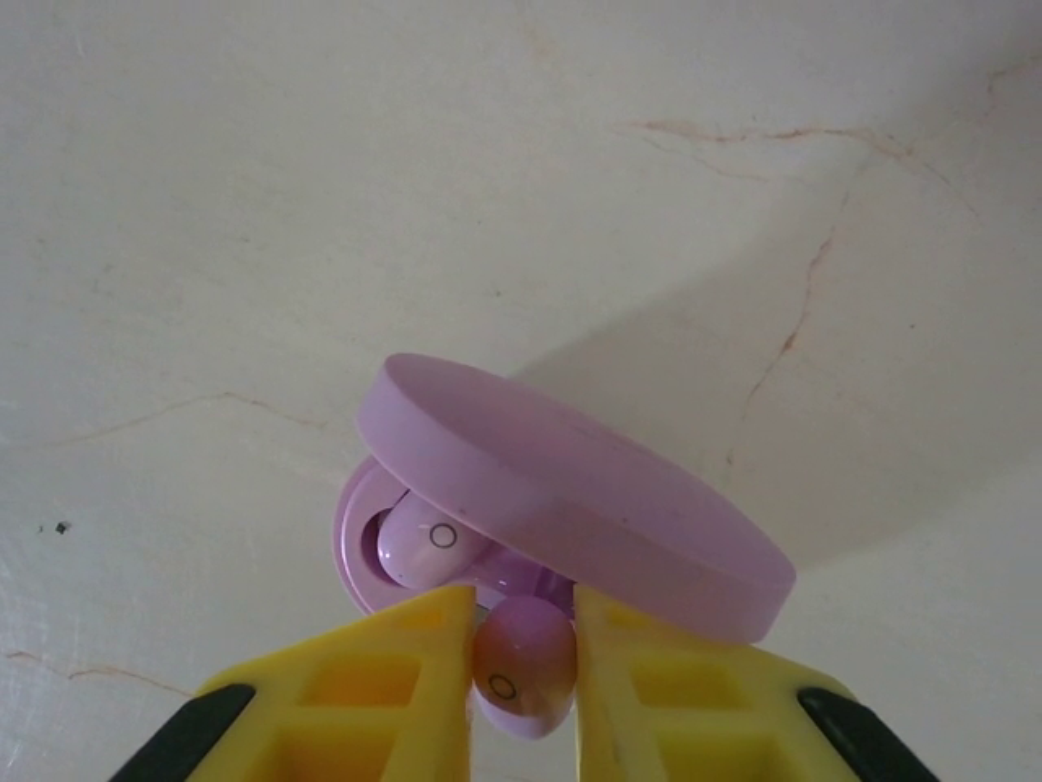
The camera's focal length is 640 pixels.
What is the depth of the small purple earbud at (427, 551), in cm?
10.1
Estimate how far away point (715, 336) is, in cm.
11.2
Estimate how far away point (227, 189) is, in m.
0.112
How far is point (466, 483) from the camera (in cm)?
6.8
